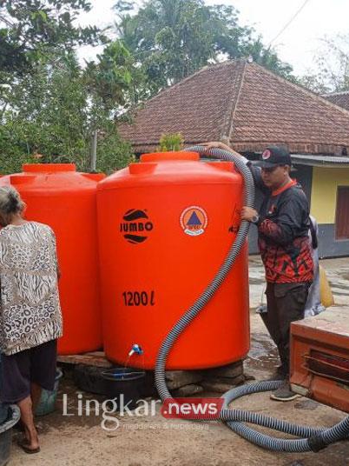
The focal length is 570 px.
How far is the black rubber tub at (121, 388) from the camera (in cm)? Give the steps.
Opposite edges: (103, 386), (144, 386)
True span ~ 30.9 cm
Span in the image = 144 - 103 = 41 px
Depth = focal length * true span / span in the image = 570 * 30.9 / 41 = 429.6 cm
